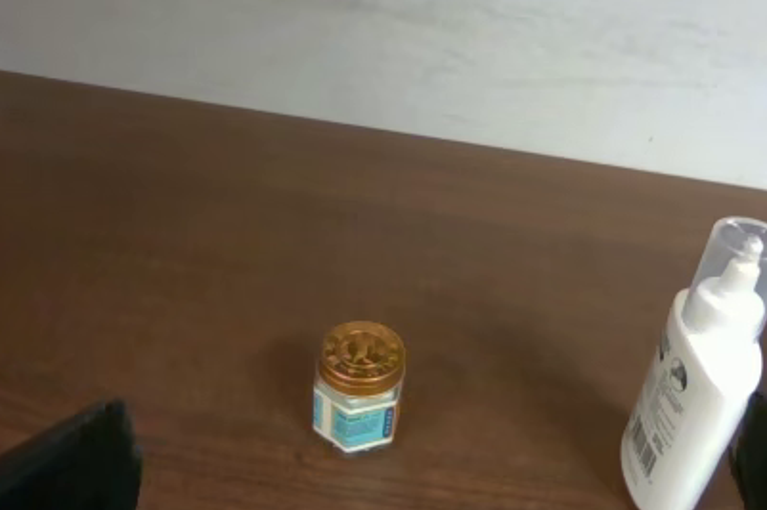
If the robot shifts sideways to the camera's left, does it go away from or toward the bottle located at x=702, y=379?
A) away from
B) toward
A)
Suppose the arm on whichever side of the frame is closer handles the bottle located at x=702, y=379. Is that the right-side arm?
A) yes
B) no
A)
